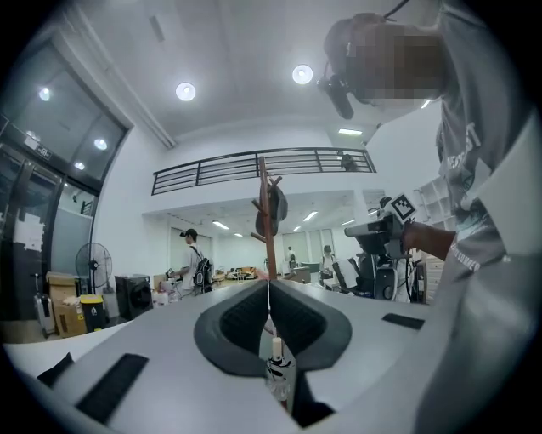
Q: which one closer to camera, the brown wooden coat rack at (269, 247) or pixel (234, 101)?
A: the brown wooden coat rack at (269, 247)
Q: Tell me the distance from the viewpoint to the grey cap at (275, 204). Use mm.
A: approximately 534mm
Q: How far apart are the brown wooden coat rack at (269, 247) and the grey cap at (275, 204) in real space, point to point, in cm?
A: approximately 17.6cm
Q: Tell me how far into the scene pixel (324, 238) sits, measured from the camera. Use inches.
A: approximately 275.3in
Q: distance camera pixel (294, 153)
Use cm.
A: approximately 297.0cm
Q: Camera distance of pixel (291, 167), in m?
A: approximately 2.861m
